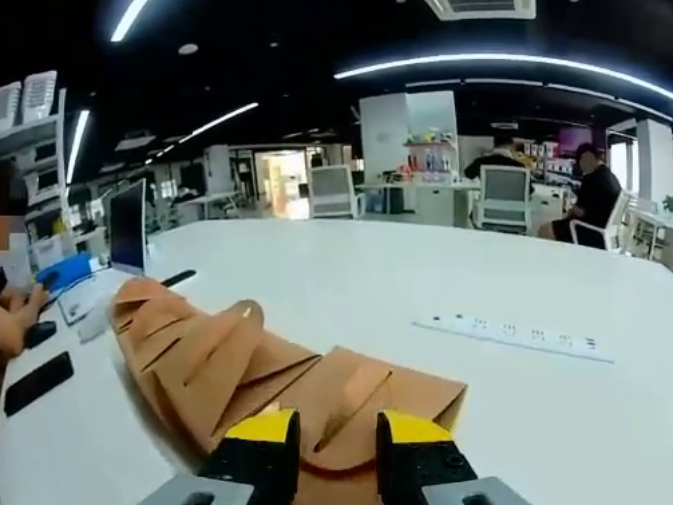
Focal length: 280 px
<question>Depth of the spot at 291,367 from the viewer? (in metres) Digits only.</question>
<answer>0.168</answer>
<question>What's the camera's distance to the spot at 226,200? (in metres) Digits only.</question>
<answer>5.166</answer>
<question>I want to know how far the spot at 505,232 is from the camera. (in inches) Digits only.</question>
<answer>82.7</answer>
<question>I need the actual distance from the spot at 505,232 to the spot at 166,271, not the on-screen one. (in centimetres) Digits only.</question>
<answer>239.0</answer>
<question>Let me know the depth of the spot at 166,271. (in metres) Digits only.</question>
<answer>0.669</answer>
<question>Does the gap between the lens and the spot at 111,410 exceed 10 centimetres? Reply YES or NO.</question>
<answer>YES</answer>
